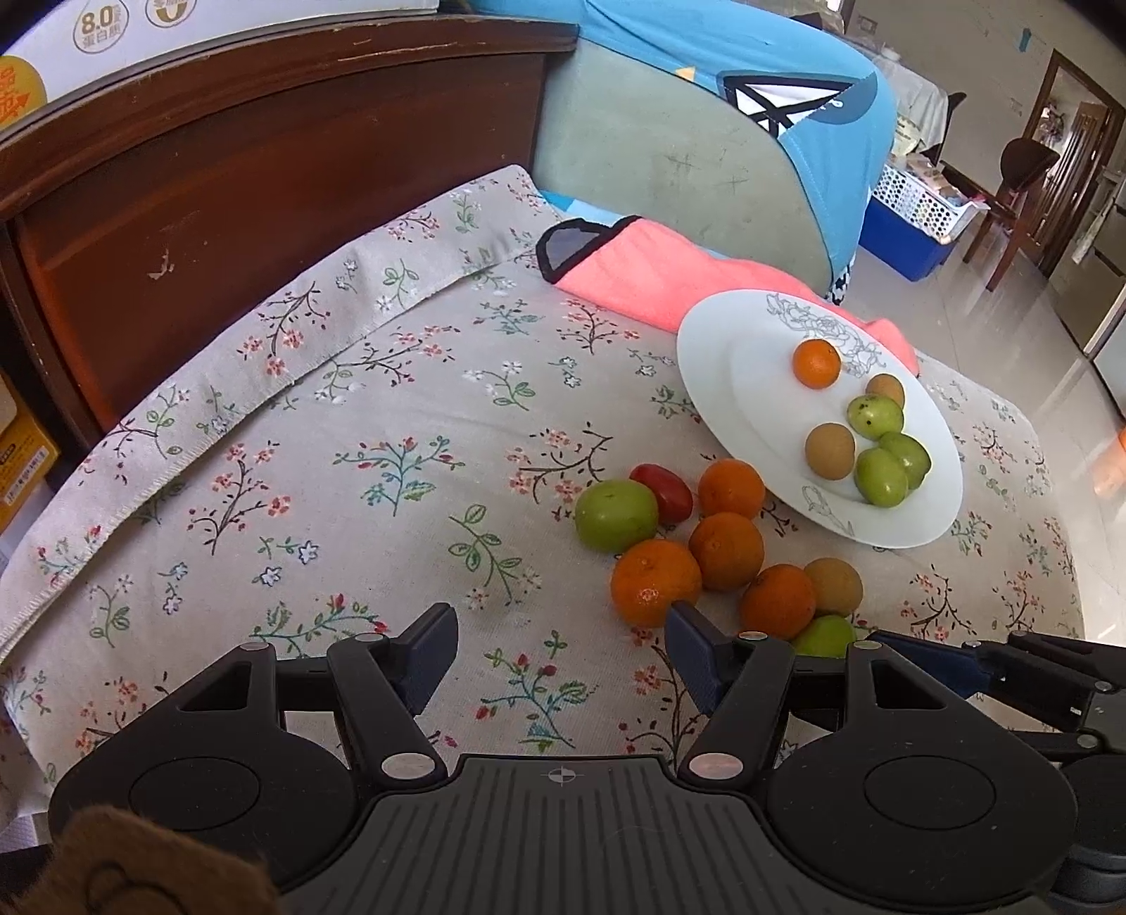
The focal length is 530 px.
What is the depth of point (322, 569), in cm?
19.1
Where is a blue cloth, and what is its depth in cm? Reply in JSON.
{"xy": [838, 150], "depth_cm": 32.9}
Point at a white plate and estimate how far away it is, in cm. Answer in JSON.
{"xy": [737, 344], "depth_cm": 30.7}
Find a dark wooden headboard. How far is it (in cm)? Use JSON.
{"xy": [158, 205], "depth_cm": 15.9}
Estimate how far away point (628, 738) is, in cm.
17.0
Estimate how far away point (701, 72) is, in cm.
33.3
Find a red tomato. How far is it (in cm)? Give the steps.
Position in the image: (674, 497)
Opposite edges: (646, 464), (685, 520)
Span in the image = sqrt((685 - 646)^2 + (520 - 464)^2) = 68 px
Physical span ≈ 2.9 cm
Depth = focal length * physical span / span in the image = 530 * 2.9 / 68 = 22.6 cm
